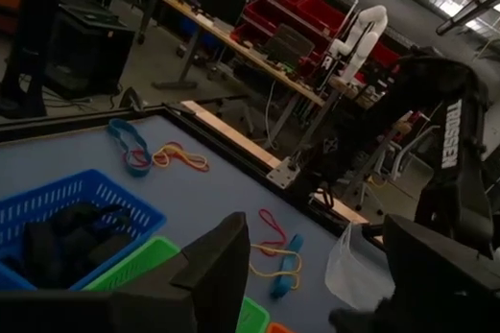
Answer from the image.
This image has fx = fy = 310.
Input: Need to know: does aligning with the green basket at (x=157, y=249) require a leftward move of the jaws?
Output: Yes
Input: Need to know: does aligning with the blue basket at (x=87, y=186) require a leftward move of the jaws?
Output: Yes
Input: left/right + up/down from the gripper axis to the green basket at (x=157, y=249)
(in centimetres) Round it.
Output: left 16, down 14
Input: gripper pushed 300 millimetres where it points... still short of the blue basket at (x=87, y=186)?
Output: No
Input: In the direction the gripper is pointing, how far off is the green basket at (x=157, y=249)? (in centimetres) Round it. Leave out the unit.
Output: 20
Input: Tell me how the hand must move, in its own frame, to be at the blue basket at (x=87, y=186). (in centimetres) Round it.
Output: left 25, down 8, forward 25
